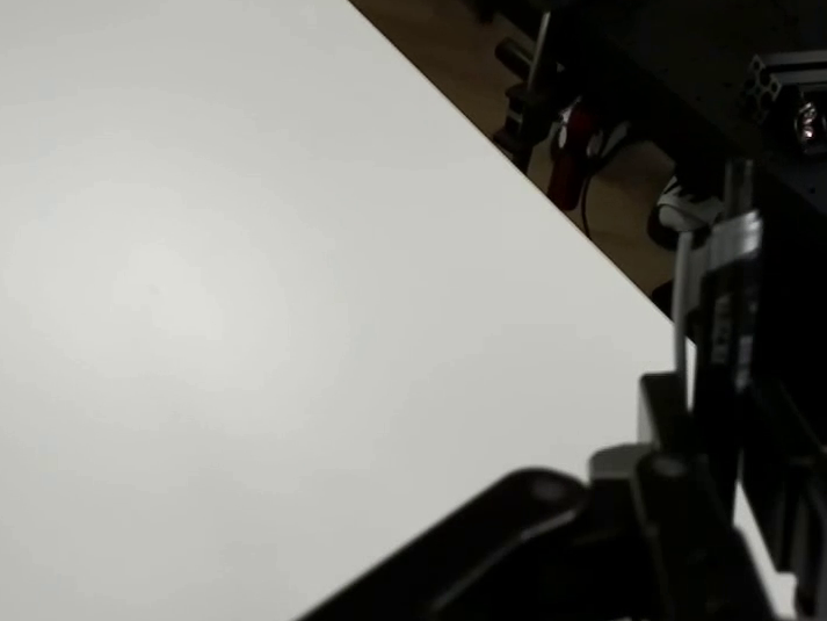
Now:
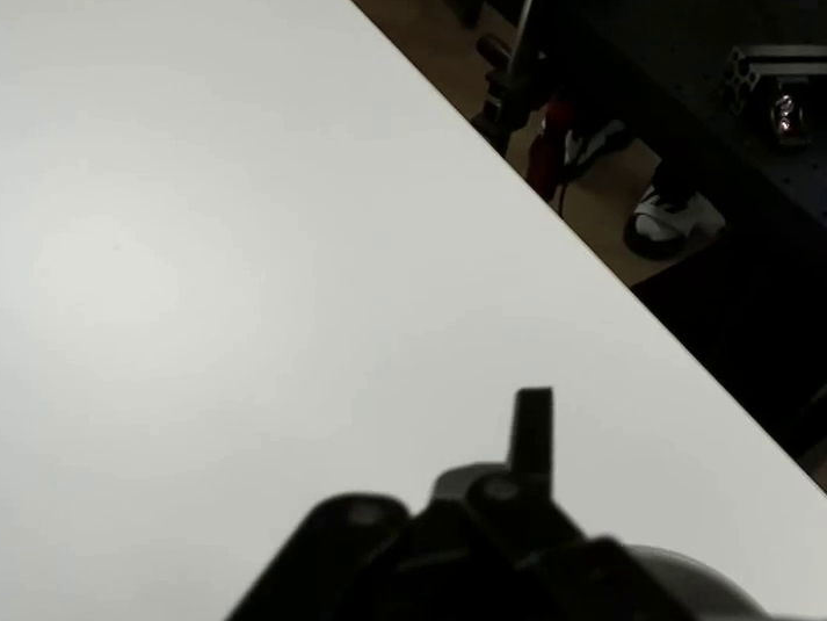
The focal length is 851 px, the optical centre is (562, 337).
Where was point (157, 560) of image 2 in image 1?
[206, 601]
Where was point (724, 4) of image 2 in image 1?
[743, 8]
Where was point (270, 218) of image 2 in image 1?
[301, 251]
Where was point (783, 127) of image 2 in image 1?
[807, 135]
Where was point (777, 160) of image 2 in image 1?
[802, 169]
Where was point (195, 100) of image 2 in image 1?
[222, 134]
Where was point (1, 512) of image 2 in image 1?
[56, 560]
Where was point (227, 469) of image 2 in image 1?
[270, 508]
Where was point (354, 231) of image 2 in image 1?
[383, 260]
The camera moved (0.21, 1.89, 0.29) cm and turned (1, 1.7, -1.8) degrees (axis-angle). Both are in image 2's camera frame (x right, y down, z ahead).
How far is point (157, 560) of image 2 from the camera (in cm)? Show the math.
Same point in image 1: (206, 601)
Lens distortion: small
With the camera's turn undone = (206, 601) rotated by (-1, -1.7, 1.8) degrees = (165, 609)
Disparity in y = 609 - 560 = 49 px
Pixels from centre = 609 - 337 = 272 px
Depth = (focal length * move down - pixels from centre * move ahead) / disparity = (851 * 1.89 - 272 * 0.29) / 49 = (1608.39 - 78.88) / 49 = 1529.51 / 49 = 31.2 cm
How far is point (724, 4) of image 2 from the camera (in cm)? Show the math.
Same point in image 1: (743, 8)
Lens distortion: small
With the camera's turn undone = (743, 8) rotated by (-1, -1.7, 1.8) degrees = (726, 32)
Disparity in y = 32 - 4 = 28 px
Pixels from centre = 32 - 337 = -305 px
Depth = (focal length * move down - pixels from centre * move ahead) / disparity = (851 * 1.89 - (-305) * 0.29) / 28 = (1608.39 - (-88.45)) / 28 = 1696.84 / 28 = 60.6 cm
